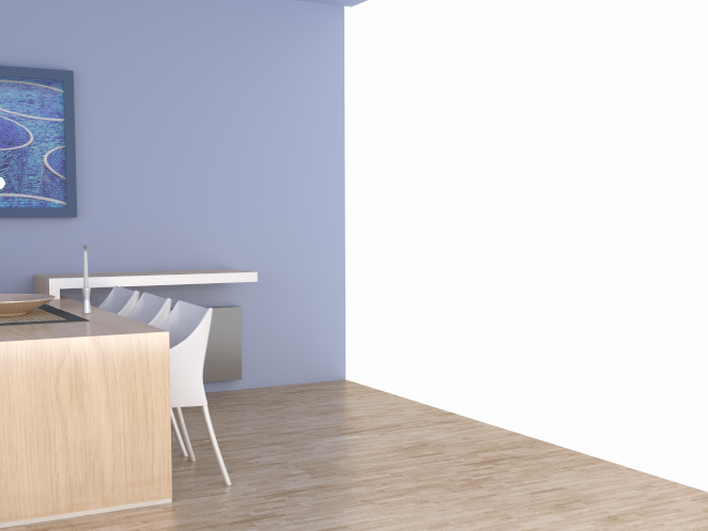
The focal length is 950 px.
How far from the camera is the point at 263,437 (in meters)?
5.10

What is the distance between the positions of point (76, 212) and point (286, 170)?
1496 millimetres

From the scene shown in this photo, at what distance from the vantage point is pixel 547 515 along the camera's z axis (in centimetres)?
373

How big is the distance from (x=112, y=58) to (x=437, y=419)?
3.05m

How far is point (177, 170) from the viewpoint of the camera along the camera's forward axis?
20.6 ft

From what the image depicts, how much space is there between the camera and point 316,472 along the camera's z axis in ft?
14.4

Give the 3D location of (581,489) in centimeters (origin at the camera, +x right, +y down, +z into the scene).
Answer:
(99, 98, 409)

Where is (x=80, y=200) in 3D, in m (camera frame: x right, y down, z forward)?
(-1.72, -0.41, 6.00)

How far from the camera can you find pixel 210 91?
638cm

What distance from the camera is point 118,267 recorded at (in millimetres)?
6130

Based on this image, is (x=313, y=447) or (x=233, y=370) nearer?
(x=313, y=447)

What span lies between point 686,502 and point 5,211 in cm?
413

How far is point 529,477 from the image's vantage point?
4.30 m

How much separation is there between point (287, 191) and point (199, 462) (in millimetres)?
2574

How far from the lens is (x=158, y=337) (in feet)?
12.7

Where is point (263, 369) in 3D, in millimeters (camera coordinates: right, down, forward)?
(-635, 730, 6645)

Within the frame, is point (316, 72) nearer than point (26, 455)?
No

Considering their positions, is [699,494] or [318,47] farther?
[318,47]

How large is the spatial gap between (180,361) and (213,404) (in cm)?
201

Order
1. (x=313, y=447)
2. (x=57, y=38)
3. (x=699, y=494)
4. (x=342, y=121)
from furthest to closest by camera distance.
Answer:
1. (x=342, y=121)
2. (x=57, y=38)
3. (x=313, y=447)
4. (x=699, y=494)

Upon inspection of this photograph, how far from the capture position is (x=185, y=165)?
632 centimetres

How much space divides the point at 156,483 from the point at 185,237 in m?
2.70

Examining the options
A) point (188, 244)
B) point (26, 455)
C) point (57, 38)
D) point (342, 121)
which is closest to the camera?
point (26, 455)
